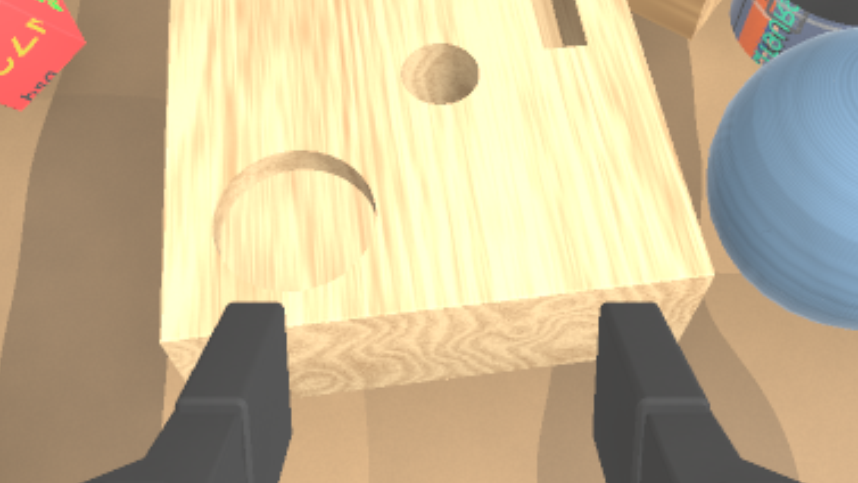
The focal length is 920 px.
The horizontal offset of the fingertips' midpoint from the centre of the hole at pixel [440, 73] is 3.7 in.
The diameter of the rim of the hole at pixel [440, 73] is 0.7 in.
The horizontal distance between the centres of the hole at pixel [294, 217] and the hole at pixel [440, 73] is 1.9 in.
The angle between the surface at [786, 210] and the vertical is 26°.
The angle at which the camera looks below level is 61°.
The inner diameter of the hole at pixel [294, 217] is 1.3 in.
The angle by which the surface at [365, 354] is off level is 90°.
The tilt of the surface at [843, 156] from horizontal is 37°.
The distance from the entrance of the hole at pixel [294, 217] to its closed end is 0.3 in.
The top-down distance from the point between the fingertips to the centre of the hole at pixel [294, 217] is 2.5 in.
